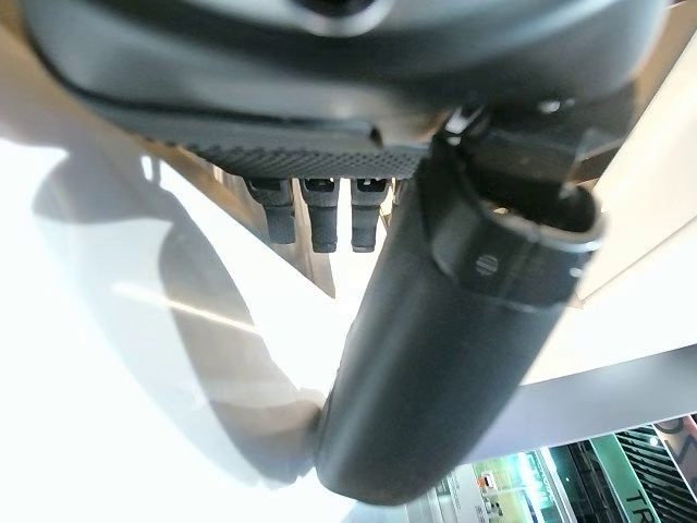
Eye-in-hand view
Question: between the spot at x=137, y=327 and the spot at x=290, y=277 which is further from camera
Answer: The spot at x=290, y=277.

Question: How far off is the spot at x=137, y=327 from the spot at x=244, y=50? (in m)
Answer: 0.058m.

Question: does the camera sit more than 0.04m from the spot at x=407, y=496
Answer: Yes.

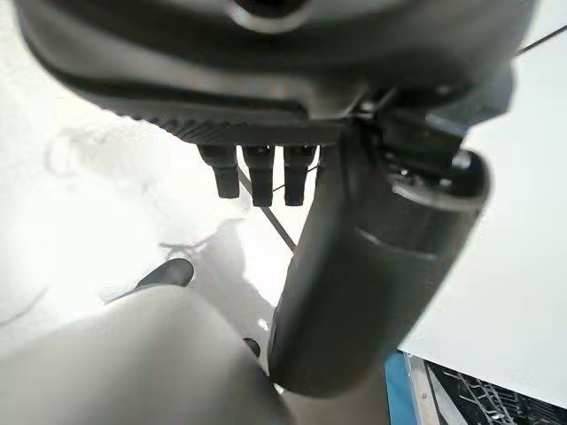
Question: between the spot at x=90, y=335 and the spot at x=227, y=192 which is further from camera
Answer: The spot at x=227, y=192.

Question: How far off is the spot at x=384, y=362 from the spot at x=205, y=321? (in m)
Answer: 0.075m.

Question: does the camera sit more than 0.05m from the spot at x=205, y=321
Answer: Yes.

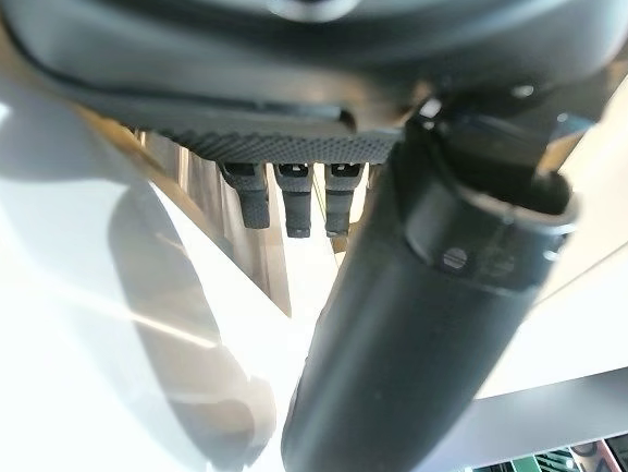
Question: between the spot at x=106, y=339 and the spot at x=580, y=19 which is further from camera
Answer: The spot at x=106, y=339.

Question: How far off is the spot at x=112, y=396 from the spot at x=218, y=351? (in m)
Answer: 0.036m.

Question: does the camera sit more than 0.14m from the spot at x=218, y=351
Answer: No.

